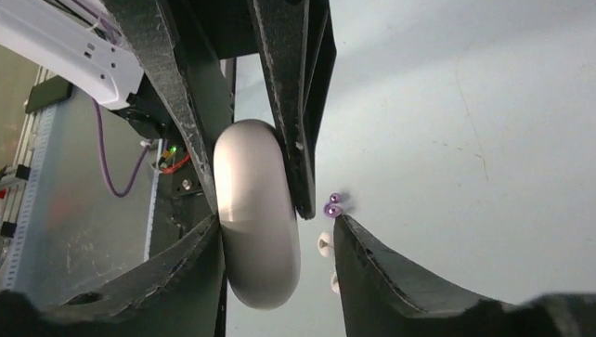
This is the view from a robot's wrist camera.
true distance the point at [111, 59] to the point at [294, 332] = 37.2cm
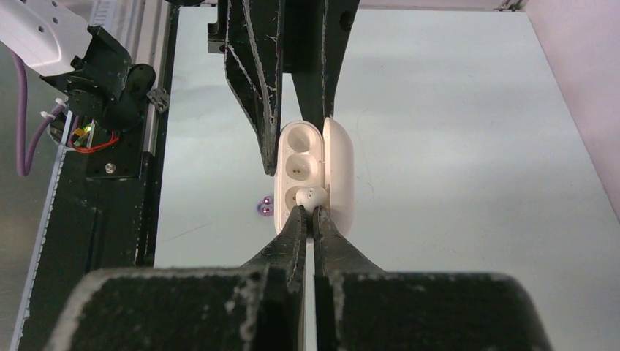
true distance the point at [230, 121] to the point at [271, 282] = 49.4cm
